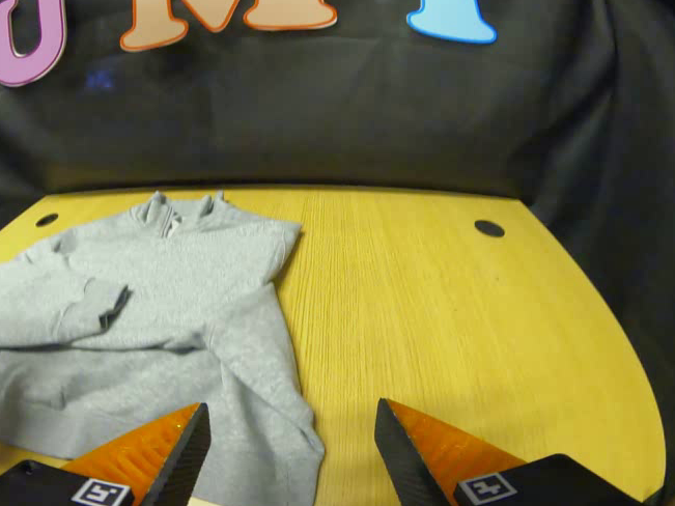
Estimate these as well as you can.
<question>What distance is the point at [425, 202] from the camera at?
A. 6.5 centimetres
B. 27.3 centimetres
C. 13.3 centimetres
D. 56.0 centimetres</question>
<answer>D.</answer>
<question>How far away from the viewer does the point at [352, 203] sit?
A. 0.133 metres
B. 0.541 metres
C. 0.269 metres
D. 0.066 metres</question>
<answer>B.</answer>
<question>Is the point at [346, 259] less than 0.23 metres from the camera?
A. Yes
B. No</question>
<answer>B.</answer>
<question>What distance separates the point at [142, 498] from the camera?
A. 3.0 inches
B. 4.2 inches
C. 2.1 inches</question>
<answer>C.</answer>
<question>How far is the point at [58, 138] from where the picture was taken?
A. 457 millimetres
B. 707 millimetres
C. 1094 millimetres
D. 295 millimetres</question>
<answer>A.</answer>
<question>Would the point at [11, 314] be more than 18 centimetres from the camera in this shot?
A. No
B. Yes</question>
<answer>B.</answer>
